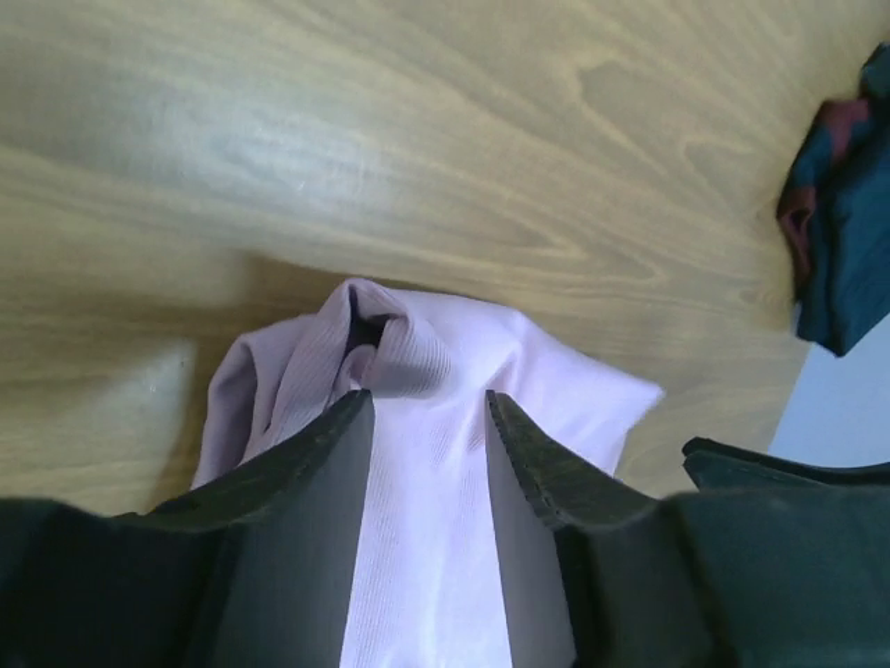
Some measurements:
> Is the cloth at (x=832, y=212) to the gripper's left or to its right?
Right.
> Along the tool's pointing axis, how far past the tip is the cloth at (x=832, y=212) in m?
0.258 metres.
